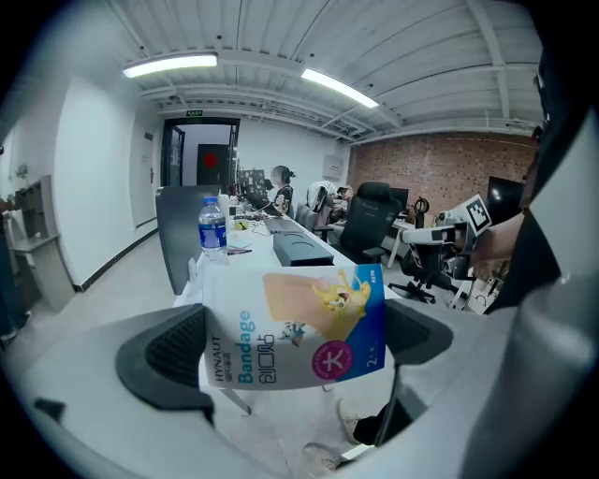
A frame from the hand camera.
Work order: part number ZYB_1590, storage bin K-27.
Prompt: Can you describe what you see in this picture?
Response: My gripper is holding a bandage packet in an office with a long white table, a water bottle, black office chairs, a brick wall and bright ceiling lights.

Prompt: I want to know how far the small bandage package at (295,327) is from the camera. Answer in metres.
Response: approximately 0.07 meters

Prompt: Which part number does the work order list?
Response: The work order lists part number ZYB_1590.

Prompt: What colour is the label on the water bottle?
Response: The label on the bottle is blue.

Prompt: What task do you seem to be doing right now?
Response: I seem to be holding a packet of bandages in my gripper above the floor beside a table, probably to move it somewhere.

